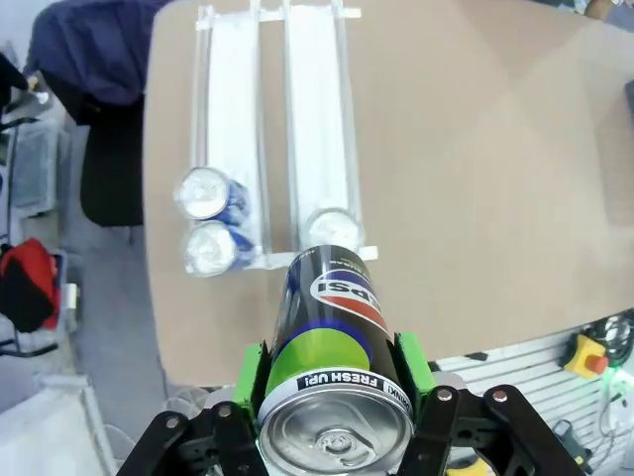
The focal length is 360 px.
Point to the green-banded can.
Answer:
[332,318]

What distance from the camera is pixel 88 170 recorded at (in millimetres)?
938

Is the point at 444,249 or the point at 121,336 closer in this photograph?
the point at 444,249

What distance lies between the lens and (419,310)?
0.47 m

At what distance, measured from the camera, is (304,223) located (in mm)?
457

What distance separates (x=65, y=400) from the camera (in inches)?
48.38

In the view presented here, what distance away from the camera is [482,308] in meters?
0.47

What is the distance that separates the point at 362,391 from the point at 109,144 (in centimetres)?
112.1

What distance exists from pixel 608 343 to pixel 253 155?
0.83m

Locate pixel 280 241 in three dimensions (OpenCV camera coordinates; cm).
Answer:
(-4.7, -0.4, 46.0)

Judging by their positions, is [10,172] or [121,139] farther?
[10,172]

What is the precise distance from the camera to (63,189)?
1.34m

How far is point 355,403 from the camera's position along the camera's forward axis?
0.10 meters

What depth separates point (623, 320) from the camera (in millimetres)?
611

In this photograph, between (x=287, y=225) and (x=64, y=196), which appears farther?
(x=64, y=196)

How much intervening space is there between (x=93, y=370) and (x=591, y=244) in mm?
1783

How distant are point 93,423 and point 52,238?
2.850 ft

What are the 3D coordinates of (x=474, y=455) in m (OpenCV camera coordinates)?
(0.320, 0.433, 0.601)
